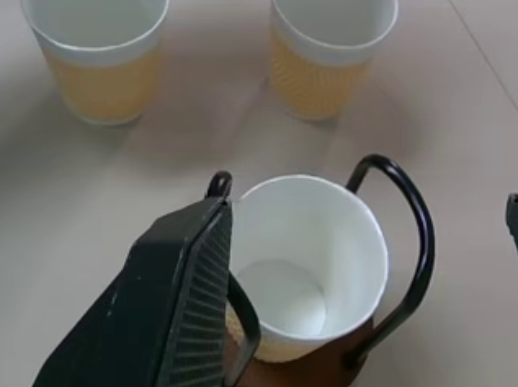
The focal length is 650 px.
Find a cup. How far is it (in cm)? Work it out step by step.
Location: (93, 2)
Edges: (32, 27), (158, 42)
Size in pixels = sqrt((158 - 32)**2 + (42 - 27)**2) = 127 px
Physical size ~ 6.3 cm
Distance = focal length * physical size / size in pixels = 650 * 6.3 / 127 = 32.2 cm
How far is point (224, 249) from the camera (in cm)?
9.4
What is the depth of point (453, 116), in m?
0.431
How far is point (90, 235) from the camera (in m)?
0.347
